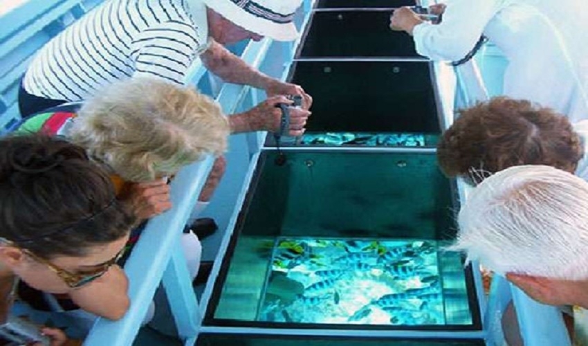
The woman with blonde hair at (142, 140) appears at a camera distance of 1.44 m.
